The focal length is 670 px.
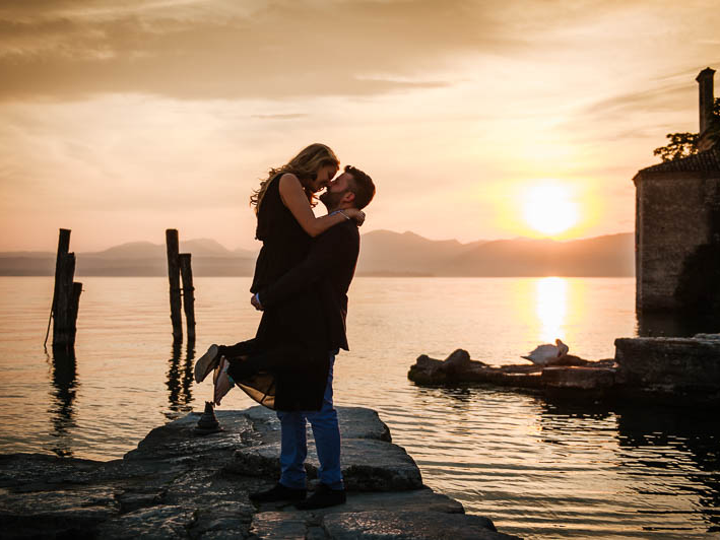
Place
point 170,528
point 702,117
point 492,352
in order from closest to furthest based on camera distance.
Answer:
point 170,528, point 492,352, point 702,117

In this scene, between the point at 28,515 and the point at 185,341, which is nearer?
the point at 28,515

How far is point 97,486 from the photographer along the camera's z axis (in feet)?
16.0

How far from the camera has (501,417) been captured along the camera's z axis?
11.9m

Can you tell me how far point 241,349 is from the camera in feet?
14.9

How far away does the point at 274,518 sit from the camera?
162 inches

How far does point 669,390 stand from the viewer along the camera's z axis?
1240 cm

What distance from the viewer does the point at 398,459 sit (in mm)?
5190

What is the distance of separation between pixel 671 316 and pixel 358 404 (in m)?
30.1

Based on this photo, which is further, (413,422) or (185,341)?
(185,341)

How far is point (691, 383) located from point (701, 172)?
3057 centimetres

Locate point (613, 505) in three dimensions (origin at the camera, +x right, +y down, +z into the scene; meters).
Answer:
(2.57, 2.39, 6.83)

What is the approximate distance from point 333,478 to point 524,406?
9.31 metres

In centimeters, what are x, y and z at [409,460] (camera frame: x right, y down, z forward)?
(39, 149, 525)

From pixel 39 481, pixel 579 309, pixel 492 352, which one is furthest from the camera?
pixel 579 309

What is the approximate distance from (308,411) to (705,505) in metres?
4.81

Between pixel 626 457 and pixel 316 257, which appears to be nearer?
pixel 316 257

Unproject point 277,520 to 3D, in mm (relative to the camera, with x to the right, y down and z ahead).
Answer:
(-500, 1521, 4062)

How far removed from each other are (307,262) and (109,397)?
431 inches

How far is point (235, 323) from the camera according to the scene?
3648 cm

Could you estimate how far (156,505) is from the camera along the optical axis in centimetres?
439

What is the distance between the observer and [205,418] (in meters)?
6.74

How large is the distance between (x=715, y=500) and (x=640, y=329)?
81.6ft
